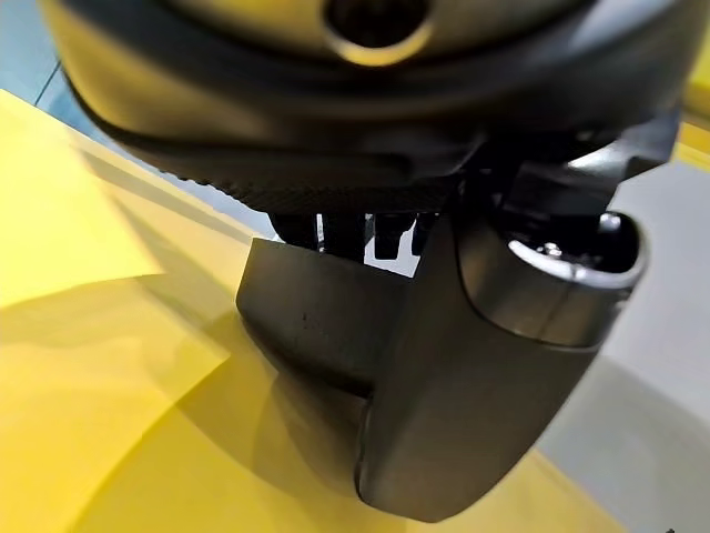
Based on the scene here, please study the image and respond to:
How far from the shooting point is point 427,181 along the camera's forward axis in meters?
0.067

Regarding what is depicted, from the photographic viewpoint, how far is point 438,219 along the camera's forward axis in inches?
2.59

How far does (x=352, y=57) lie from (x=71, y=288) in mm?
110

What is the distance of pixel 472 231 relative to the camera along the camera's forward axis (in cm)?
5.6

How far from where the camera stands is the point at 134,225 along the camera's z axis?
0.538ft

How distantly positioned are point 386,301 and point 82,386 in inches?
2.98

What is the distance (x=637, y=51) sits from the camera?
0.040m

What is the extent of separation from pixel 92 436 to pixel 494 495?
171 millimetres

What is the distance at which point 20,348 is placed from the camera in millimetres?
76

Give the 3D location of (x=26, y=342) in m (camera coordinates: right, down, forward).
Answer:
(-0.080, 0.014, 0.078)

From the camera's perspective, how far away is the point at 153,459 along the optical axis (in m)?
0.075

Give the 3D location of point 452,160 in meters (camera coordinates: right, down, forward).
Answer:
(0.013, -0.019, 0.053)

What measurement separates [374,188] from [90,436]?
0.078 metres

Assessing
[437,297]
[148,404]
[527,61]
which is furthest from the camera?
[148,404]

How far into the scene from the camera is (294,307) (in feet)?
0.406

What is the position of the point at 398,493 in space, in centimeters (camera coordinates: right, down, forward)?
(0.7, 5.4, 8.8)

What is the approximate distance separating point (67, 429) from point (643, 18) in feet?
0.377

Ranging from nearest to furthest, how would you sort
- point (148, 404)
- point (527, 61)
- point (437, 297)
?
point (527, 61)
point (437, 297)
point (148, 404)

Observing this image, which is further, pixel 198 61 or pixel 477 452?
pixel 477 452

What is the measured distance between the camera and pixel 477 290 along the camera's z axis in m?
0.054

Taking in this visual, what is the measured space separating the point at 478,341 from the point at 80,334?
0.100 m

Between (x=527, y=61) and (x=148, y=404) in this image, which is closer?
(x=527, y=61)

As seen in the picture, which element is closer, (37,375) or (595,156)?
(595,156)
